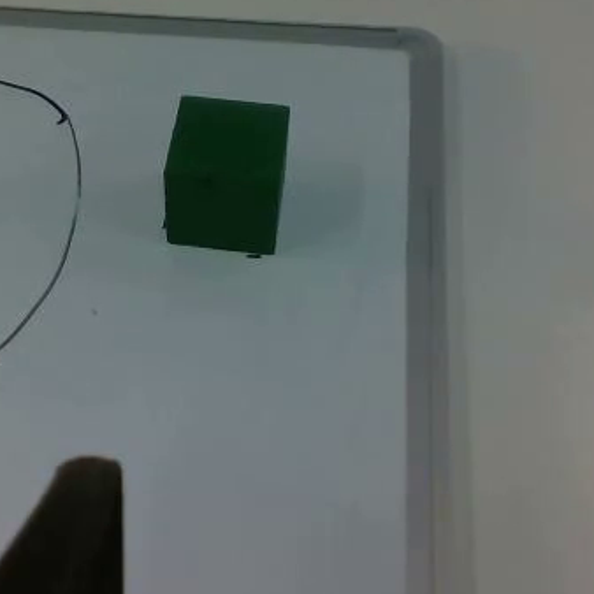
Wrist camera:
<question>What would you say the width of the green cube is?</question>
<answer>Approx. 5.0 centimetres</answer>
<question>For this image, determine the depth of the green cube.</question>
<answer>Approx. 44.5 centimetres</answer>
